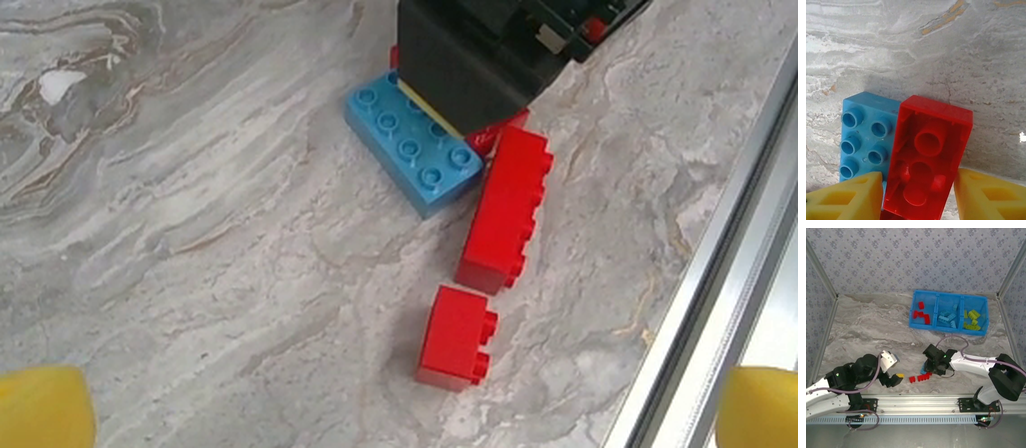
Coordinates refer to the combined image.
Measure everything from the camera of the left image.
20 cm forward along the gripper axis — would that still leave it short of the small red brick at (458, 336)?
A: Yes
B: No
B: No
In the direction the gripper is pointing, how far off is the light blue brick at (416, 141)?
A: 77.9 cm
B: 40.2 cm
C: 150.9 cm
D: 20.8 cm
D: 20.8 cm
How far is the long red brick at (507, 209) beyond where the jaws currently end, along the gripper axis?
A: 5.0 cm
B: 17.6 cm
C: 7.6 cm
D: 11.6 cm
B: 17.6 cm
How far do the fingertips need to slide left or right to match up with the long red brick at (507, 209)?
A: 4.3 cm right
B: 4.3 cm left
A: 4.3 cm right
